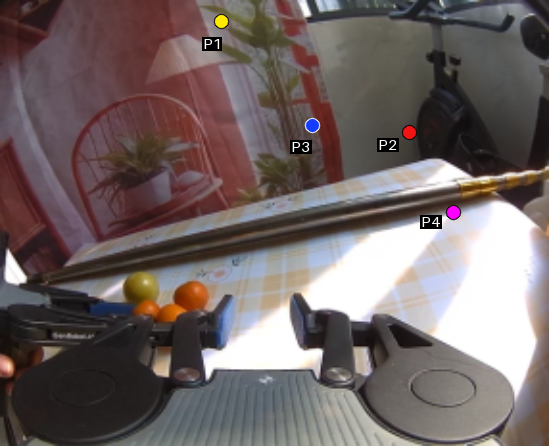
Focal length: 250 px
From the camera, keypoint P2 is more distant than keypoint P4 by 86 centimetres.
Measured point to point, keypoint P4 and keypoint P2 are 116 centimetres apart.
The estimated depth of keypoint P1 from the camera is 57 centimetres.
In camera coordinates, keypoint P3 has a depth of 84 centimetres.
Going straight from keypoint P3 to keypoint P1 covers 48 centimetres.
